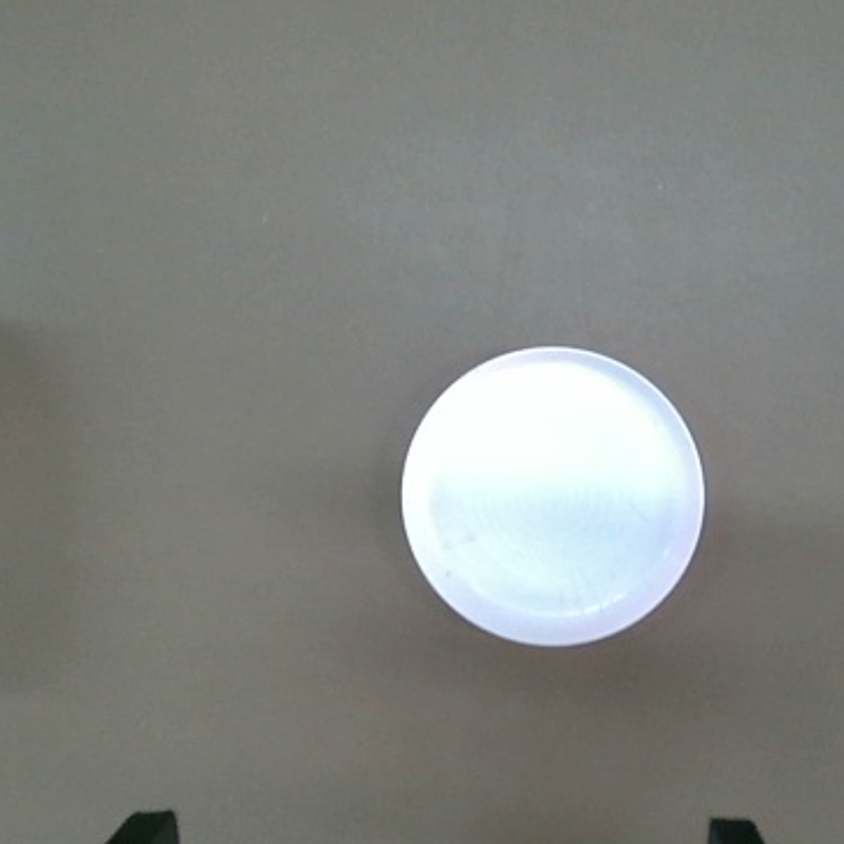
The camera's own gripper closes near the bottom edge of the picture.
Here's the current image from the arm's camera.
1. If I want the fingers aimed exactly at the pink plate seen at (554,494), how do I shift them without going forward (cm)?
right: 4.2 / up: 2.5
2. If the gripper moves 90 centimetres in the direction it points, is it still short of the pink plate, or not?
no
